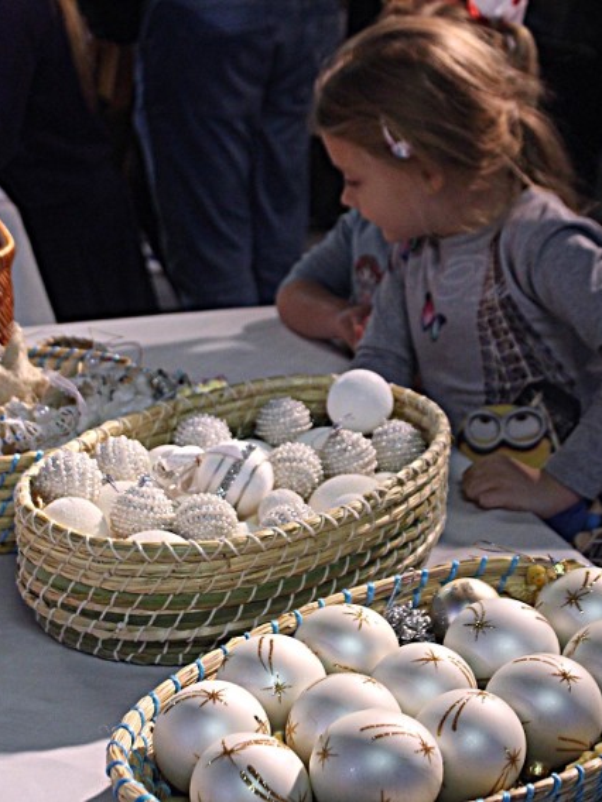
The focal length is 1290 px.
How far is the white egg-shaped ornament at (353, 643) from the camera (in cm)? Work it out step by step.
Endpoints: (294, 637), (397, 637)
Physical span ≈ 5.9 cm
Span in the image = 397 - 294 = 103 px
Depth = focal length * physical span / span in the image = 1290 * 5.9 / 103 = 73.9 cm
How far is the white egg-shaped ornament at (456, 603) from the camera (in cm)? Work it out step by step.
Endpoints: (435, 636), (497, 591)
Physical span ≈ 4.7 cm
Span in the image = sqrt((497 - 435)^2 + (636 - 591)^2) = 77 px
Depth = focal length * physical span / span in the image = 1290 * 4.7 / 77 = 78.7 cm
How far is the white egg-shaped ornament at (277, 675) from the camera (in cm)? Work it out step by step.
Endpoints: (235, 644), (296, 697)
Physical span ≈ 4.4 cm
Span in the image = sqrt((296 - 235)^2 + (697 - 644)^2) = 81 px
Depth = focal length * physical span / span in the image = 1290 * 4.4 / 81 = 70.1 cm
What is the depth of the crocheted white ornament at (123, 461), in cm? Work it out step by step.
Endpoints: (95, 458), (150, 458)
Physical span ≈ 4.2 cm
Span in the image = 150 - 95 = 55 px
Depth = focal length * physical span / span in the image = 1290 * 4.2 / 55 = 98.5 cm
